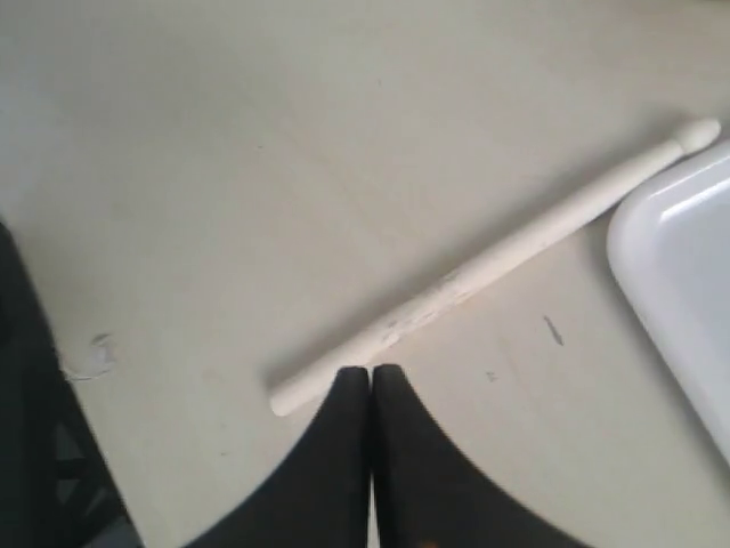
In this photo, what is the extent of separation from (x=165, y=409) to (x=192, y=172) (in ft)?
0.473

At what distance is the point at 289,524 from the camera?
2.55 inches

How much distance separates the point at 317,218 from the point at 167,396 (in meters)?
0.128

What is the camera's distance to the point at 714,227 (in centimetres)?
22.7

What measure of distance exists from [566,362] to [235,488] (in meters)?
0.169

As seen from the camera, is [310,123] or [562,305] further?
[310,123]

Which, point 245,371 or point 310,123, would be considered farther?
point 310,123

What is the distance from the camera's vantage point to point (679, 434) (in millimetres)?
212

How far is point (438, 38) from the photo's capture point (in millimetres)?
316

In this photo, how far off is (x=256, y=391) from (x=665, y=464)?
18.6 cm

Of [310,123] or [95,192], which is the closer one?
[310,123]

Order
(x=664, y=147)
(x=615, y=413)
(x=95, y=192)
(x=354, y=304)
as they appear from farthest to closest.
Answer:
1. (x=95, y=192)
2. (x=354, y=304)
3. (x=664, y=147)
4. (x=615, y=413)

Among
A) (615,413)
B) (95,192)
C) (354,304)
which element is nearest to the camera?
(615,413)

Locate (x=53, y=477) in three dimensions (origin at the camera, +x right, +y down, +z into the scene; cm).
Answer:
(-17.5, 12.7, 31.9)

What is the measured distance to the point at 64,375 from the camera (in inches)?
13.51

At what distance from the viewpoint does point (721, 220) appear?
0.227 meters

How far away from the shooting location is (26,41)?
19.01 inches

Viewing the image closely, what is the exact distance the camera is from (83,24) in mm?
457

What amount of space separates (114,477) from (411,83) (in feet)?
0.883

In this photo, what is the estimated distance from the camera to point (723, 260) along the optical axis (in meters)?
0.222

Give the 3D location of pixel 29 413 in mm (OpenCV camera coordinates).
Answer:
(-191, 93, 325)

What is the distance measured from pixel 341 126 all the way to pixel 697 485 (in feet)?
0.780

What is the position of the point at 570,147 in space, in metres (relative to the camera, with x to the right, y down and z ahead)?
(0.097, -0.049, 0.266)
